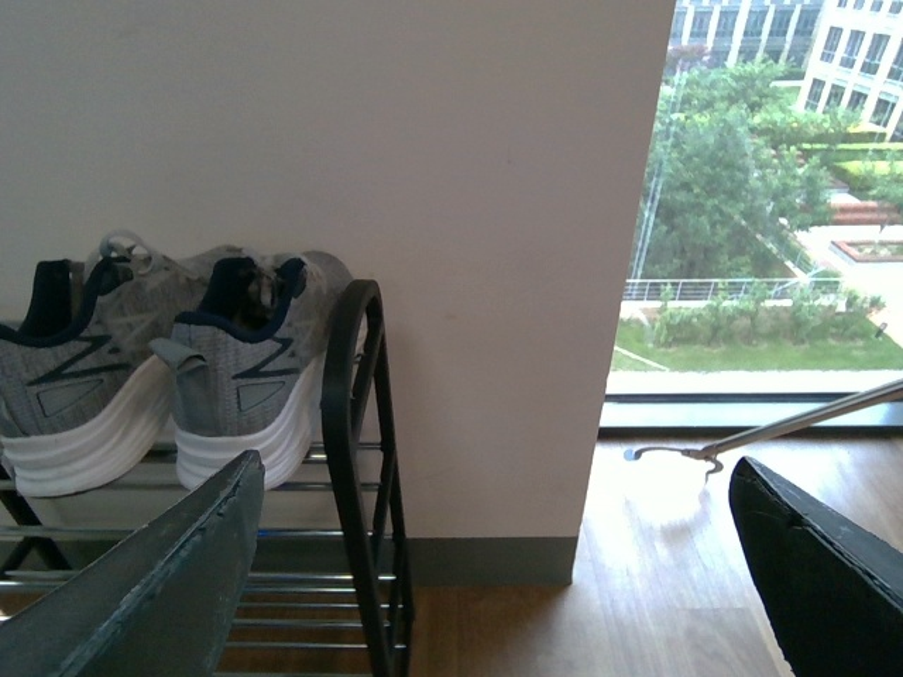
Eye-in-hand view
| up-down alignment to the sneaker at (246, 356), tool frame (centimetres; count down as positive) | 8.7 |
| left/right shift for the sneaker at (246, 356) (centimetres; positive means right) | -12.0 |
